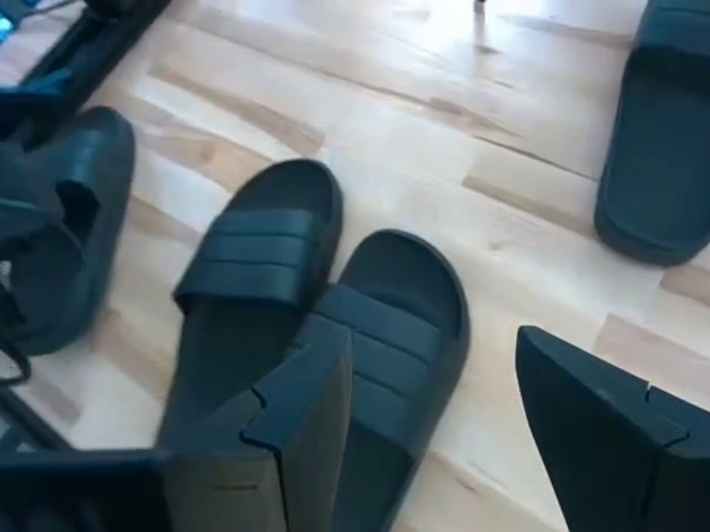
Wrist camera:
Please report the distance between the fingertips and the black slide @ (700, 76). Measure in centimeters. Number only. 31.3
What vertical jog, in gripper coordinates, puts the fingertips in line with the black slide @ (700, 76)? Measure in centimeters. up by 6.3
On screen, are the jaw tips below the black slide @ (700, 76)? yes
